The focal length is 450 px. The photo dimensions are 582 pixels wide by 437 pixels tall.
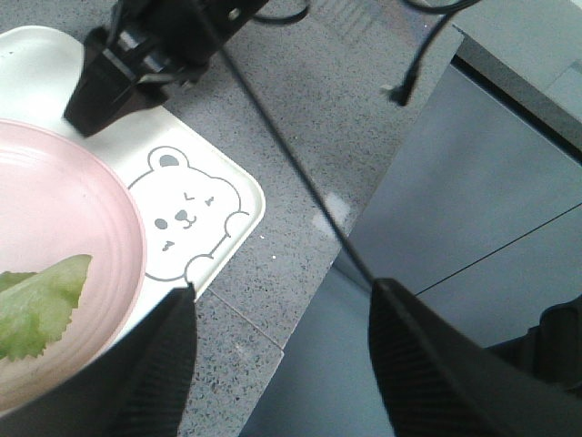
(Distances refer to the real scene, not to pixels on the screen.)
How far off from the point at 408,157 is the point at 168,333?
0.91 m

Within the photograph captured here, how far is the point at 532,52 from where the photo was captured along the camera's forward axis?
0.78 m

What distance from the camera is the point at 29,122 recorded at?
1.152 feet

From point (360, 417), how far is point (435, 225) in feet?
1.75

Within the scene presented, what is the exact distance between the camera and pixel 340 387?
1.19m

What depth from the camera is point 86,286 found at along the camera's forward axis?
299mm

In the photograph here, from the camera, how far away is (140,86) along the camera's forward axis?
11.14 inches

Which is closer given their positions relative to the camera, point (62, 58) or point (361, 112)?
point (62, 58)

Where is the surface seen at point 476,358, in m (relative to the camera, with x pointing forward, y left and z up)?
(0.081, -0.035, -0.028)

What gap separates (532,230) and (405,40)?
0.52 m

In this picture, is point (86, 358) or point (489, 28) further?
point (489, 28)

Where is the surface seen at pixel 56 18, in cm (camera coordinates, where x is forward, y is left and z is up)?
(41.6, 20.4, 16.6)

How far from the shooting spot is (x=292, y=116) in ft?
1.58

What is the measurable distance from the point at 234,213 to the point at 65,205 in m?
0.13

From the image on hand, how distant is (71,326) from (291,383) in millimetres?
947

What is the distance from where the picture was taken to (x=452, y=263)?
1103mm

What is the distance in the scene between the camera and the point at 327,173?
45.9 cm

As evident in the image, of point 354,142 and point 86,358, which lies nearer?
point 86,358

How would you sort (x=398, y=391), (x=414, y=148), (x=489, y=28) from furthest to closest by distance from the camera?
(x=414, y=148) > (x=489, y=28) > (x=398, y=391)

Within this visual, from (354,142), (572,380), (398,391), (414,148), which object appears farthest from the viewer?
(414,148)

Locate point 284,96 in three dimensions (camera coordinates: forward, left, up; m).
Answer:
(0.494, -0.005, 0.114)

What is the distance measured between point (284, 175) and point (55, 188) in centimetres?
19.9

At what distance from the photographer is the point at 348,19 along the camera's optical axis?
24.85 inches
